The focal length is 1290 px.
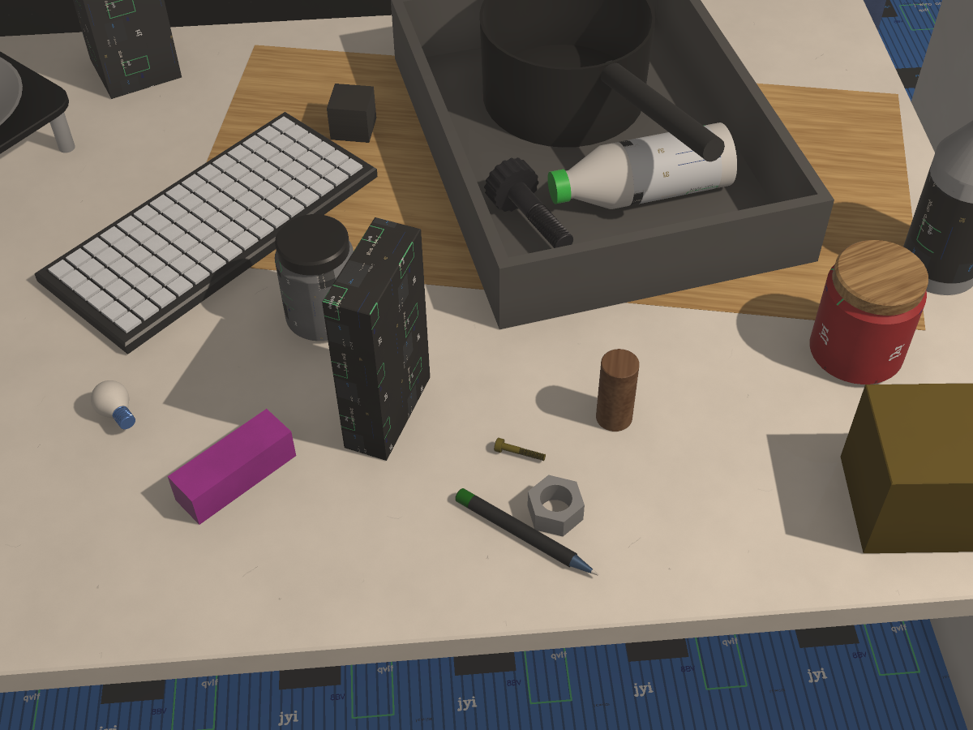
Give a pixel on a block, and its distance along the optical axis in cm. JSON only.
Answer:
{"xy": [232, 465], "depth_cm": 98.2}

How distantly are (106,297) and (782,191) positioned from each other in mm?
614

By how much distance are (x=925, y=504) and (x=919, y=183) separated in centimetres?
42.9

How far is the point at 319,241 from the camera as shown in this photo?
1.047 m

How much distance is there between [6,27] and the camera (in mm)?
1622

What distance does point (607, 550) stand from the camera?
969mm

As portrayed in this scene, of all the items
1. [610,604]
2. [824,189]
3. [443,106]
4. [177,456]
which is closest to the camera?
[610,604]

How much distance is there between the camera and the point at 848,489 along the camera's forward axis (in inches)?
39.42

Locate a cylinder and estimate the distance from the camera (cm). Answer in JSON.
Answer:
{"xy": [617, 389], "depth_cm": 100.0}

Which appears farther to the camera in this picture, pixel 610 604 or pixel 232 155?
pixel 232 155

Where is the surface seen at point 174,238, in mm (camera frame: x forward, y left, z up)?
(1165, 282, 115)

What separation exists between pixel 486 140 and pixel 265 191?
0.225m

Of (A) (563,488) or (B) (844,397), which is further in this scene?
(B) (844,397)

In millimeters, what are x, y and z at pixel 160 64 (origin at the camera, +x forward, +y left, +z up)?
(1320, 334, 309)

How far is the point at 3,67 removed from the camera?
122.1cm

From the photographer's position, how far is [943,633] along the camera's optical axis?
5.241 ft

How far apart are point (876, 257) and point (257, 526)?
532 millimetres

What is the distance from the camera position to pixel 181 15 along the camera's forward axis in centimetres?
162.9

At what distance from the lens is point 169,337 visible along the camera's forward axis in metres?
1.111
